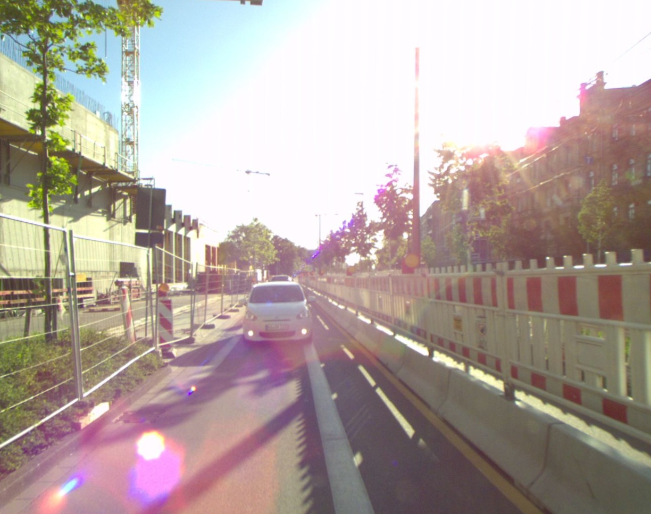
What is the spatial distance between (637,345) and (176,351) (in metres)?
10.0

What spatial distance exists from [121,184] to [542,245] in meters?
40.6

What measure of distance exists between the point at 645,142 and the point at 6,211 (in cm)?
4663

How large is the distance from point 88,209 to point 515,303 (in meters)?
28.3

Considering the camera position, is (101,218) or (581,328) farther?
(101,218)

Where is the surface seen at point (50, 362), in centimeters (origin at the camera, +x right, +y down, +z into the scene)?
(-354, 135, 587)

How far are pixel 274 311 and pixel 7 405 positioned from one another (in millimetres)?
6997

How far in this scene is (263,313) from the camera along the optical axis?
1128 cm

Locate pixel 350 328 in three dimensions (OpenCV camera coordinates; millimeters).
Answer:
(611, 1966, 13296)

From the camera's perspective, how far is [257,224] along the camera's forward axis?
176 feet

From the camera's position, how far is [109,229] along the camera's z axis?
97.6ft

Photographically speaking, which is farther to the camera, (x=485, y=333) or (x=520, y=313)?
(x=485, y=333)

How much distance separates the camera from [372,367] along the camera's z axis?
8856 mm

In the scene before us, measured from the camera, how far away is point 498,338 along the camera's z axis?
13.3 ft

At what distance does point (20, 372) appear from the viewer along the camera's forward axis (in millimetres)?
5390

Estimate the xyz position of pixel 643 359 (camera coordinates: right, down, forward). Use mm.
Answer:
(1614, 531, 2593)

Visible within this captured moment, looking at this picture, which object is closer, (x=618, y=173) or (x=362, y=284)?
(x=362, y=284)

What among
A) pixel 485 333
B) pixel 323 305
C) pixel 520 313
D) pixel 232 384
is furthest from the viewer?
pixel 323 305

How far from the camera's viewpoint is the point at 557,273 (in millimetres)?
49941

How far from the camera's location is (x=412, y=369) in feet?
22.2

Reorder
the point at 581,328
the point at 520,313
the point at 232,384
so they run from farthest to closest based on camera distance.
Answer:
the point at 232,384 > the point at 520,313 > the point at 581,328

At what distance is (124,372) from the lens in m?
6.87

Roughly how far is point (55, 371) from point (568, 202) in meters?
56.8
